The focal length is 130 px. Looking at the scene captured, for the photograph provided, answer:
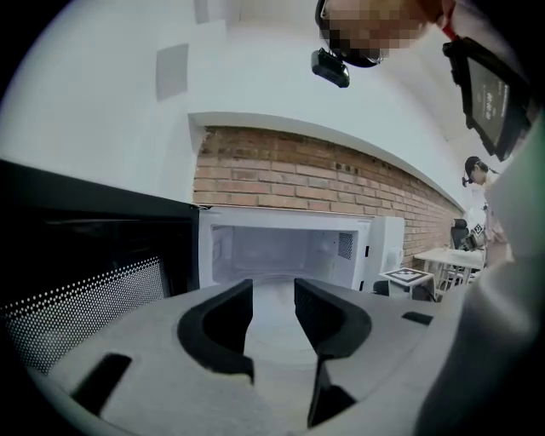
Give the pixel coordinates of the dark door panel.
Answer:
(86, 272)

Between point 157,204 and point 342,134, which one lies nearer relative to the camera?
point 157,204

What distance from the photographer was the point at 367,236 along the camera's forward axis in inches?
9.14

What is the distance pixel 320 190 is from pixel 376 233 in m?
0.43

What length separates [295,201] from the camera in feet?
1.95

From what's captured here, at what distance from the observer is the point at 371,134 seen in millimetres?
523

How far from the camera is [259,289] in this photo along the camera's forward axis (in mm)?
328

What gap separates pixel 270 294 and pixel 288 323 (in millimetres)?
104

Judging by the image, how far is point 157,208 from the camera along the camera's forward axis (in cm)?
9.4

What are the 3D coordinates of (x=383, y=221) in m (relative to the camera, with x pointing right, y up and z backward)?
(0.221, -0.010, -0.208)

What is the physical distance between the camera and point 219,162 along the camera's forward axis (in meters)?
0.54

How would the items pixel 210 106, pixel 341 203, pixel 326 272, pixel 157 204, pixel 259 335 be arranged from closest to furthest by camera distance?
1. pixel 157 204
2. pixel 259 335
3. pixel 326 272
4. pixel 210 106
5. pixel 341 203

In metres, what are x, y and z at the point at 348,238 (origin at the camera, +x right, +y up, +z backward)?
(0.169, -0.046, -0.257)

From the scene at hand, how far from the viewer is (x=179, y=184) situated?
0.43 m

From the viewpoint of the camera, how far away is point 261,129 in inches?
22.73

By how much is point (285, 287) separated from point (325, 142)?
29.01 inches

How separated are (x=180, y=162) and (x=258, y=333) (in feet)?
1.95

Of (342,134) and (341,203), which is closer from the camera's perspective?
(342,134)
